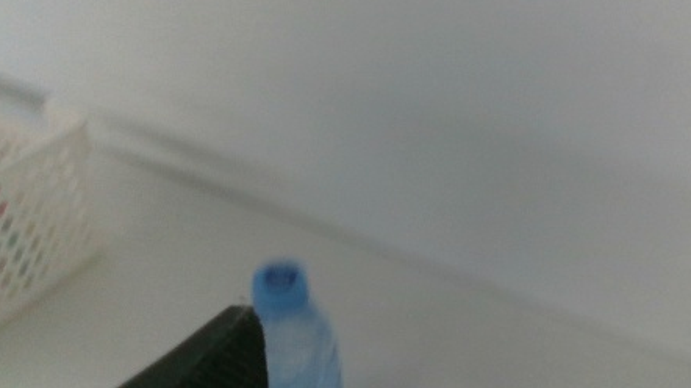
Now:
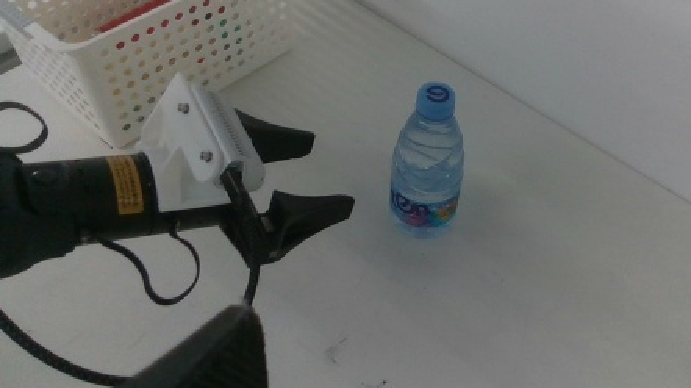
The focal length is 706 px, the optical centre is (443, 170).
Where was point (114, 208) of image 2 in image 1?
moved
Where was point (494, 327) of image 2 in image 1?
out of view
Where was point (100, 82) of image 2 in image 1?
out of view
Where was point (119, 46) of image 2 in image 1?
out of view
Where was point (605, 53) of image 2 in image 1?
[488, 185]
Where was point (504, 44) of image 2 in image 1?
[368, 197]
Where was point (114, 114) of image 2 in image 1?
out of view
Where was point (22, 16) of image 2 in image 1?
out of view
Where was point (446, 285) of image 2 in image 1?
out of view
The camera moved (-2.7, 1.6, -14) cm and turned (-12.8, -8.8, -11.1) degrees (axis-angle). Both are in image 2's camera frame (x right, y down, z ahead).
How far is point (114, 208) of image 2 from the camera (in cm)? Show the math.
In image 1: it moved, so can't triangulate
Depth ≈ 44.1 cm
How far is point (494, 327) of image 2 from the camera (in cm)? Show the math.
In image 1: out of view, so can't triangulate
Depth ≈ 63.4 cm
